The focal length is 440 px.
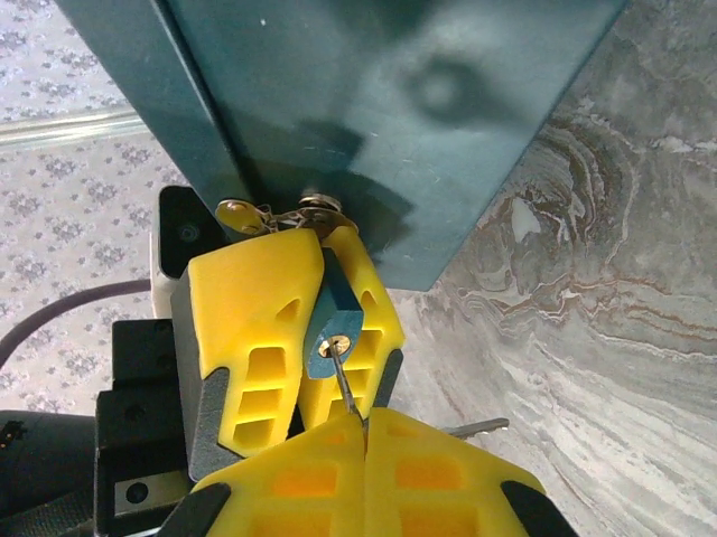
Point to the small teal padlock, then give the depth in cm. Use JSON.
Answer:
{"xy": [334, 317], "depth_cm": 10.2}

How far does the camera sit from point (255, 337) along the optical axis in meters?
0.10

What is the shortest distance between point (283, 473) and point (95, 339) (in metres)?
0.79

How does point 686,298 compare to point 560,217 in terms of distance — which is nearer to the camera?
point 686,298

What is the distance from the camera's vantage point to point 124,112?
0.77 m

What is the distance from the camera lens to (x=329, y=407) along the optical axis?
0.12m

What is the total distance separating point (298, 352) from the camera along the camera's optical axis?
0.11 metres

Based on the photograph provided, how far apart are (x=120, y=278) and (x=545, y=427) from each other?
2.447 ft

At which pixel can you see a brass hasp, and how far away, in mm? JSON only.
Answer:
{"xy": [316, 204], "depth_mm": 117}

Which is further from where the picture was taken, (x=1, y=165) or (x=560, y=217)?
(x=1, y=165)

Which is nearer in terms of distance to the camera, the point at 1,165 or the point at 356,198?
the point at 356,198

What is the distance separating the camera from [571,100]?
0.440 feet

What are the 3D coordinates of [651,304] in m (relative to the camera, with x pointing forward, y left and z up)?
(0.118, -0.079, -0.010)

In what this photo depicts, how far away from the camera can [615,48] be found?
0.11 m

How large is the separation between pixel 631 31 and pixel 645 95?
0.054ft

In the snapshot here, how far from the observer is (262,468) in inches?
2.73

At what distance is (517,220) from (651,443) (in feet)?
0.30

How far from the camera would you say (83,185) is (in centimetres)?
77.1

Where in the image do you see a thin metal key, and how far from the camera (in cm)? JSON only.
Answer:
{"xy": [344, 384], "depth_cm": 10.8}

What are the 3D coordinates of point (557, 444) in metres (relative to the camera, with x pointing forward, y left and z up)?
(0.185, -0.084, -0.075)
